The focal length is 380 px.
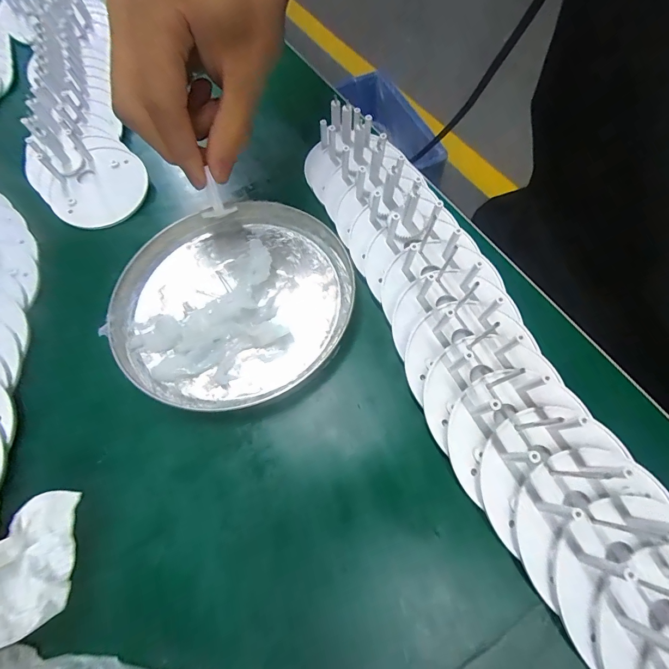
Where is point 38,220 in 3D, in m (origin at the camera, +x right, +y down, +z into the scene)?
(-0.187, -0.072, 0.238)

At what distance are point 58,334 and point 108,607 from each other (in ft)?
0.457

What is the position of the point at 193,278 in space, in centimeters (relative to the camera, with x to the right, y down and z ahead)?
(-8.1, -3.3, 21.8)

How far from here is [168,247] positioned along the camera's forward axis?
0.228 m

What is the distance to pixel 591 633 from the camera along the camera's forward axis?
0.414 ft

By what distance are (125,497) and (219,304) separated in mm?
97

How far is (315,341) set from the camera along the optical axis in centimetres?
19.3

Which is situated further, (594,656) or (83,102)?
(83,102)

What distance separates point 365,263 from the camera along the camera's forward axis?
0.206m

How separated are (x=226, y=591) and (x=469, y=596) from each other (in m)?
0.092

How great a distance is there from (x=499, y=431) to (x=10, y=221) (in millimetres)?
301

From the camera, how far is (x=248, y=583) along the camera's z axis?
0.147 meters

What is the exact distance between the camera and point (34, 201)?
0.802 ft

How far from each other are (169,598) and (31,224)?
0.230m

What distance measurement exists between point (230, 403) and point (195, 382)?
2.3 centimetres

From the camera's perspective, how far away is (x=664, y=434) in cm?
17.1

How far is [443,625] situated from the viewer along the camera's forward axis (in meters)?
0.135

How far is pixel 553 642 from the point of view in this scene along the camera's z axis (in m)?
0.131

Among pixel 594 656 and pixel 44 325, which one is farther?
pixel 44 325

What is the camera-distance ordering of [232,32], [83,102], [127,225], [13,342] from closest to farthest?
1. [232,32]
2. [13,342]
3. [127,225]
4. [83,102]

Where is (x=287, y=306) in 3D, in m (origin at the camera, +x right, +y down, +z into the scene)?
(-0.026, -0.015, 0.205)

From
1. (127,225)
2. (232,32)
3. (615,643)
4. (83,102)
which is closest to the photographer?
(615,643)

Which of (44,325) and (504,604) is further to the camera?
(44,325)
